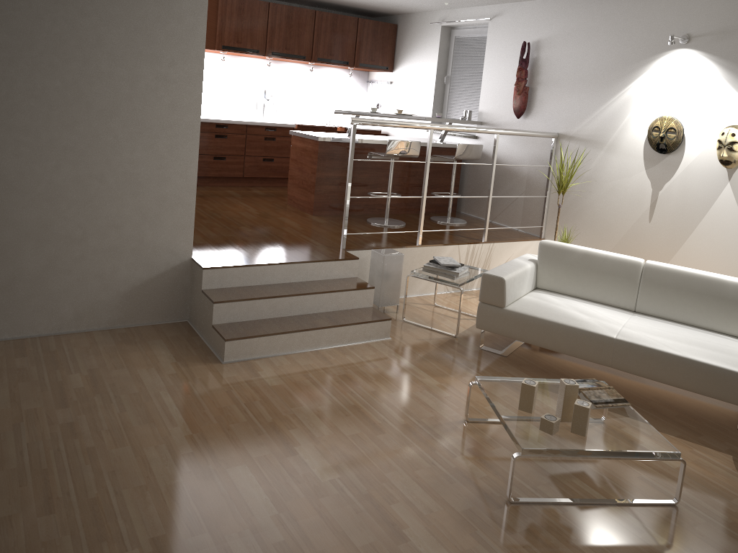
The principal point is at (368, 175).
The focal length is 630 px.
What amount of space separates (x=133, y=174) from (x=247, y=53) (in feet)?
11.9

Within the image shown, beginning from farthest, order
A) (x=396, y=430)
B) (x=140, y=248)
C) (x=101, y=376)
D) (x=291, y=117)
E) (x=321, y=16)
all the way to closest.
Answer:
(x=291, y=117) > (x=321, y=16) > (x=140, y=248) > (x=101, y=376) > (x=396, y=430)

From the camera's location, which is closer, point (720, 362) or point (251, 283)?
point (720, 362)

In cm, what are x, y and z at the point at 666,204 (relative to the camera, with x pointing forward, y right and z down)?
(515, 242, 23)

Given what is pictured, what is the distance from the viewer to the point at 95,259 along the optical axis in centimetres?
403

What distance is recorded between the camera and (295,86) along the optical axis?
8.48m

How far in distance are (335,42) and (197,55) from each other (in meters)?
3.99

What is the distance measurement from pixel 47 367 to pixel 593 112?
4.75 m

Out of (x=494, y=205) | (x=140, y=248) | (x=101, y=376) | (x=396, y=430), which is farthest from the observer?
(x=494, y=205)

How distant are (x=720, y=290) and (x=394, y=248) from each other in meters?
2.38

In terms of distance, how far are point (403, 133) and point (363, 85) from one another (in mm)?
1164

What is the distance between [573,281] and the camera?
177 inches

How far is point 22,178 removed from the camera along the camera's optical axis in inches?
147

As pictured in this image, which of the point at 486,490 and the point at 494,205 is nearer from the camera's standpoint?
the point at 486,490

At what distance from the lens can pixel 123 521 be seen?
2.37 m

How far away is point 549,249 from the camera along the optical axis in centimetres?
464

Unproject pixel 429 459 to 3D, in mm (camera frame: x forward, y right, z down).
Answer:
(2979, 287, 1339)

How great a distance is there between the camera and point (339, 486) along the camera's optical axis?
2707mm

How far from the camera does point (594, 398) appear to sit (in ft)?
10.3

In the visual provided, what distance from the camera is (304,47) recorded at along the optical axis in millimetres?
7786

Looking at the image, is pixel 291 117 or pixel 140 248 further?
pixel 291 117

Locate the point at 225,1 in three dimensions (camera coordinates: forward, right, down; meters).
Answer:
(7.19, -1.63, -1.98)

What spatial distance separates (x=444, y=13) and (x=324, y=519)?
6213 millimetres
